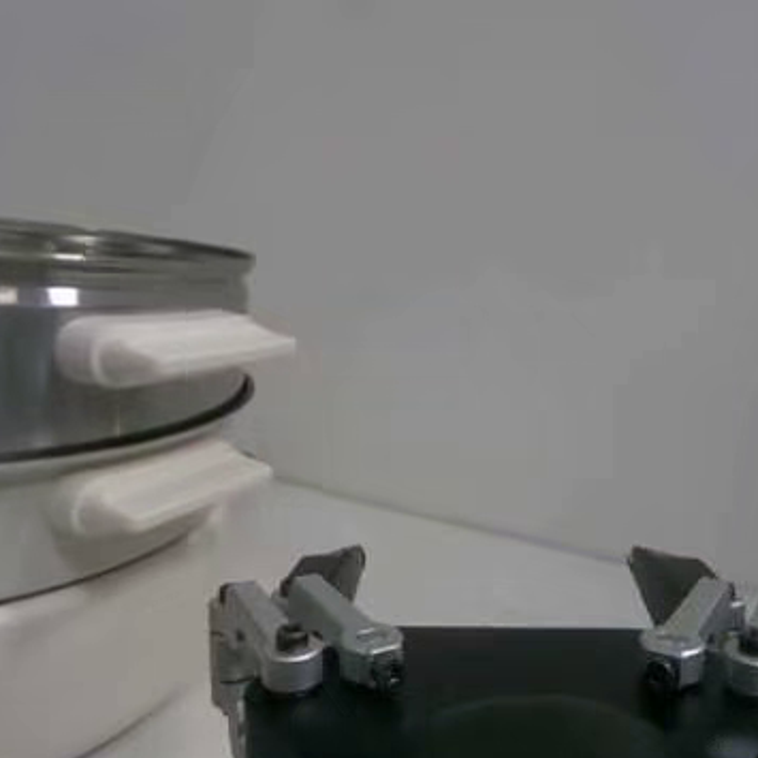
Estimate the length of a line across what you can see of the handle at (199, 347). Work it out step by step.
Physical size: about 9.2 cm
Edge pixels: (56, 354), (295, 343)
Size in pixels = sqrt((295 - 56)^2 + (354 - 343)^2) = 239 px
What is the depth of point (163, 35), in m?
0.628
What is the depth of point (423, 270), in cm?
59.4
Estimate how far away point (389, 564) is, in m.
0.524
